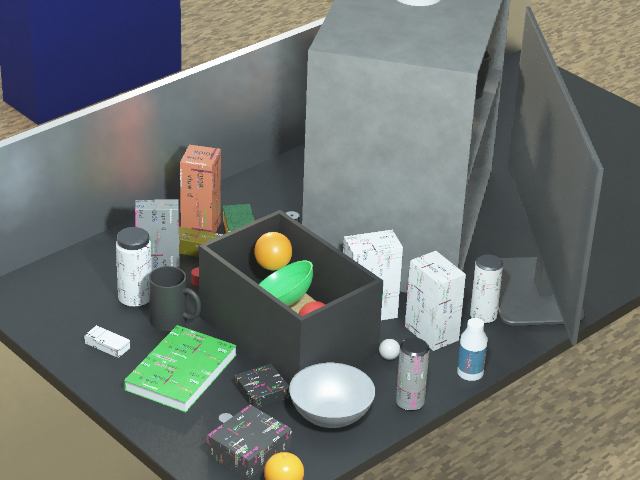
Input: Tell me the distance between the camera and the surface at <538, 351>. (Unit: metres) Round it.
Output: ~3.2m
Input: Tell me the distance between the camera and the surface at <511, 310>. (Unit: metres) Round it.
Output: ~3.3m
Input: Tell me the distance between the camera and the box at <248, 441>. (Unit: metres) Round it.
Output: ~2.9m
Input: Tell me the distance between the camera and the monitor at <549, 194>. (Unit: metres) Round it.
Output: ~3.2m
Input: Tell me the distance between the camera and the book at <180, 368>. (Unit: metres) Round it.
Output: ~3.1m
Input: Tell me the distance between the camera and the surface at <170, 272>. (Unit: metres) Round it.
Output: ~3.2m
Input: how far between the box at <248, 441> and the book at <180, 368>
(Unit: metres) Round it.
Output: ~0.3m
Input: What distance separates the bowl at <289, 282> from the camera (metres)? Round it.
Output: ~3.2m
